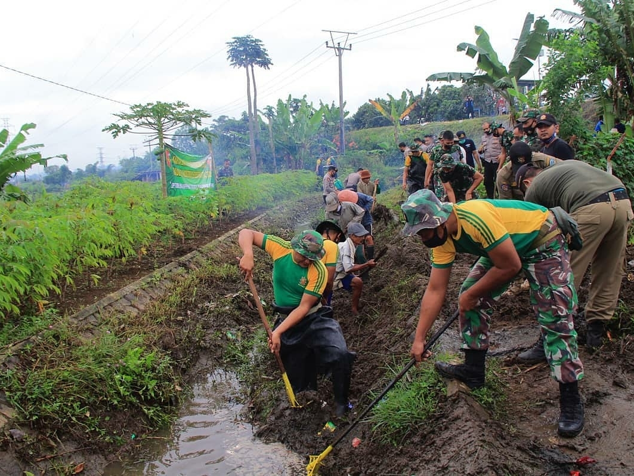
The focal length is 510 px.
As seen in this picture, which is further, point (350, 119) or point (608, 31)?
point (350, 119)

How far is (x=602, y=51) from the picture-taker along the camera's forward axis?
11.4 metres

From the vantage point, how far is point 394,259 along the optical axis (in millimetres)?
8334

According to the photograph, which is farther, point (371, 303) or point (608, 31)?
point (608, 31)

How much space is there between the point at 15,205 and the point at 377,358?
493cm

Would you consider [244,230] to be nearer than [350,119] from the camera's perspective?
Yes

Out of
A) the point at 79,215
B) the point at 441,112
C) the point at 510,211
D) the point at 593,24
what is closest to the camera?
the point at 510,211

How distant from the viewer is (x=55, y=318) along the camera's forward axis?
5580mm

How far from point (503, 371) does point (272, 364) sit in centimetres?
280

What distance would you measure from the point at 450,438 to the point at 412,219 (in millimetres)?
1556

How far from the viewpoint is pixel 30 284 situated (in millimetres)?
5646

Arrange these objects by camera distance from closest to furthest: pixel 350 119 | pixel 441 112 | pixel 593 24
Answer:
1. pixel 593 24
2. pixel 441 112
3. pixel 350 119

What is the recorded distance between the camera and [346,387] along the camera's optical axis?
15.4 ft

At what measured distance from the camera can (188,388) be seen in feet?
19.4

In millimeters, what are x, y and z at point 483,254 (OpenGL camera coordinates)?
(1101, -110, -3361)

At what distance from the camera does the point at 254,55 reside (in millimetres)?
38914

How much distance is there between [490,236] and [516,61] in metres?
12.2

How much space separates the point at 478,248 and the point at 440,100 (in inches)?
1401

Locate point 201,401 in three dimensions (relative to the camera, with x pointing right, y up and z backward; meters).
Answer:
(-1.29, -1.82, -5.69)

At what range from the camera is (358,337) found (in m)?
6.40

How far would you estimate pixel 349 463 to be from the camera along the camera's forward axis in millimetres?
3947

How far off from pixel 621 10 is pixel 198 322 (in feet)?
36.0

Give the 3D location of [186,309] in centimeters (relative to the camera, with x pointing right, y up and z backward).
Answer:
(-189, -103, -737)
